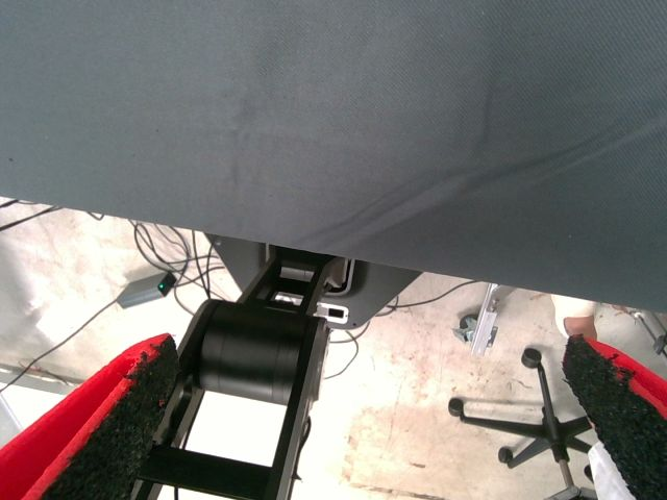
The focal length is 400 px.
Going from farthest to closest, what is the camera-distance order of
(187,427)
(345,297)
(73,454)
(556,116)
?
(345,297) > (187,427) > (556,116) > (73,454)

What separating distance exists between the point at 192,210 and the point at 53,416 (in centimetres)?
17.3

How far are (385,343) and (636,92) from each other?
4.888ft

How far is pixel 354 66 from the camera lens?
6.85 inches

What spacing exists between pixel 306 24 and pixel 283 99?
3.3cm

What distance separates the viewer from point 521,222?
20.5cm

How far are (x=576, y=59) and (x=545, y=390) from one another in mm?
1618

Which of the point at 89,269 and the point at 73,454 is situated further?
the point at 89,269

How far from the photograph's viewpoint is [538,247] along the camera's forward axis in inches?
8.34

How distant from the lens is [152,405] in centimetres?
8.3

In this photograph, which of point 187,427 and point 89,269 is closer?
point 187,427

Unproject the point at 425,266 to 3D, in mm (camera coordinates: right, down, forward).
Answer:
(51, 5, 228)

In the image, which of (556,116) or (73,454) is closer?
(73,454)

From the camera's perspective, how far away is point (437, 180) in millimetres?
199

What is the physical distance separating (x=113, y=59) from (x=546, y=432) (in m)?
1.85

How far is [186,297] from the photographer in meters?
1.59

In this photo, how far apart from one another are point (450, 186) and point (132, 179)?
0.559 ft

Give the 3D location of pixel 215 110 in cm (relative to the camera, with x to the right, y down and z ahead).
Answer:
(-5.8, -7.1, 19.3)

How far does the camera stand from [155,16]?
0.564 ft

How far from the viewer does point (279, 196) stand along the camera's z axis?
215 millimetres

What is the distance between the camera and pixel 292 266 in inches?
32.97

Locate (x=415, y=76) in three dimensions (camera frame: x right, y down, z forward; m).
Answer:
(0.034, -0.079, 0.173)

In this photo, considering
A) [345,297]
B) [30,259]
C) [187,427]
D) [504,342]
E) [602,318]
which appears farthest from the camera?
[30,259]
